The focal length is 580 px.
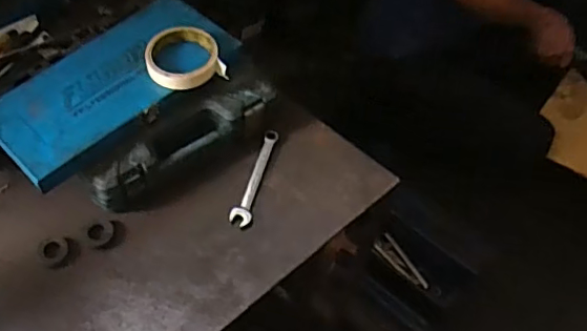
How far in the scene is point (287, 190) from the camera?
74.3 centimetres

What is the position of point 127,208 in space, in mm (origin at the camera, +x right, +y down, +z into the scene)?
(-199, 52, 675)

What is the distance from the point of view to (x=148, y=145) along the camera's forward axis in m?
0.697

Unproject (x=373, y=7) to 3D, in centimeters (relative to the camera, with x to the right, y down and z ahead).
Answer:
(21.9, -45.3, 177.2)

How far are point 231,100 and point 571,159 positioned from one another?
1.143 metres

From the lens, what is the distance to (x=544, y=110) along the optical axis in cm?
164.2

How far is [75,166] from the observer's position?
657 millimetres

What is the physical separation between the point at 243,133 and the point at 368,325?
2.159ft

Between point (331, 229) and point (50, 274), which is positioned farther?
point (331, 229)

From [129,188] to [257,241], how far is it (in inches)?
6.50

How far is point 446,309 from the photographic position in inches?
54.05

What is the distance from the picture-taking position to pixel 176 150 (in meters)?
0.717

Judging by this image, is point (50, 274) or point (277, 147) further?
point (277, 147)

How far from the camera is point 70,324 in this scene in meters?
0.615

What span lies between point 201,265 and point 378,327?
706mm

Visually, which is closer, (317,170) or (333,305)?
(317,170)

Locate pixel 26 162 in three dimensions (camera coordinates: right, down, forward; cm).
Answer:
(-30.2, -0.4, 62.1)

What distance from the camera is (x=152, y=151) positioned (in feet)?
2.293

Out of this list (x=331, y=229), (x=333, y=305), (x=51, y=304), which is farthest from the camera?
(x=333, y=305)

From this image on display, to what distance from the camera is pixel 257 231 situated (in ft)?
2.306

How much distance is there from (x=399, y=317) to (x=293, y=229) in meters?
0.645

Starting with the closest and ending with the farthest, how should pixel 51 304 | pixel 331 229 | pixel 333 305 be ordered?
pixel 51 304 < pixel 331 229 < pixel 333 305

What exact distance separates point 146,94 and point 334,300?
0.719 metres
